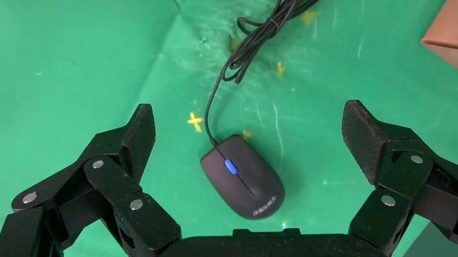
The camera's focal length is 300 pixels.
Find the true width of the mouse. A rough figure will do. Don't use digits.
Six centimetres.

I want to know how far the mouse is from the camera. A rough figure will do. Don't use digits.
Thirty-one centimetres.

